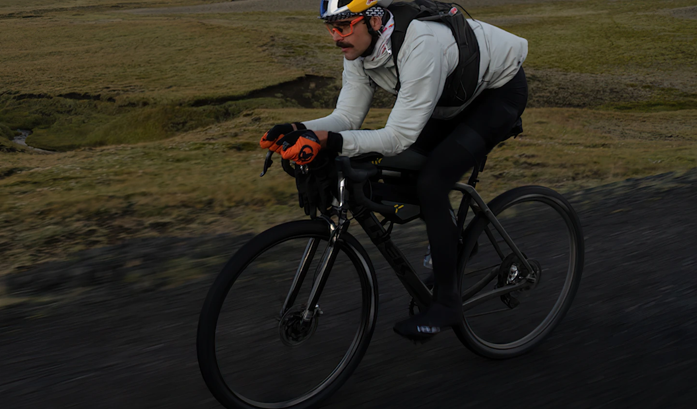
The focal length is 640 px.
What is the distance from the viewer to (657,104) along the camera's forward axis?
908 inches

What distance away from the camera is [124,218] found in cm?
774

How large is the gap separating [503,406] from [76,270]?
4.16 m

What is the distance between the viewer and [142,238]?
7.00 meters

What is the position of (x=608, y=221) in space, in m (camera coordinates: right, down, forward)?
(2.94, 0.19, 7.24)

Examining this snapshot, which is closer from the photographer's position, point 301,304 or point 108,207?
point 301,304

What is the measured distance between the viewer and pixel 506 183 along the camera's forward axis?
9.49 meters

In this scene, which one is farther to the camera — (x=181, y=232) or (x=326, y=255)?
(x=181, y=232)

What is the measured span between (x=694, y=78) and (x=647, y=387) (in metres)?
26.8

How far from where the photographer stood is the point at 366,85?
420cm

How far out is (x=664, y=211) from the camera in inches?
298

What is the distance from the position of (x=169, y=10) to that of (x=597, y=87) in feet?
160

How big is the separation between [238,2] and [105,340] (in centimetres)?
6901

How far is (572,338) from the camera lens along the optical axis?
4690 millimetres

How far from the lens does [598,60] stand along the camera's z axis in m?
30.7

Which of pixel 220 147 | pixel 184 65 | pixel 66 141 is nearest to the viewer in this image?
pixel 220 147

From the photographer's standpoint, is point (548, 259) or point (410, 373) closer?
point (410, 373)

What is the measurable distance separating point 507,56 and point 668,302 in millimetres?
2533

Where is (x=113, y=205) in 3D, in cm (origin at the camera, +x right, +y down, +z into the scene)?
(-302, 1, 820)

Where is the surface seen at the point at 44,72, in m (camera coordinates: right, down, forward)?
(-15.04, -6.53, 31.22)

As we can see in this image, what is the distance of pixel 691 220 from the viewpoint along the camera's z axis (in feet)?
23.6

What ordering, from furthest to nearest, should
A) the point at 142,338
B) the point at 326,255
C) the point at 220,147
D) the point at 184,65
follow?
the point at 184,65 → the point at 220,147 → the point at 142,338 → the point at 326,255

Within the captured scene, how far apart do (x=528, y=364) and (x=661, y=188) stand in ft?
17.4
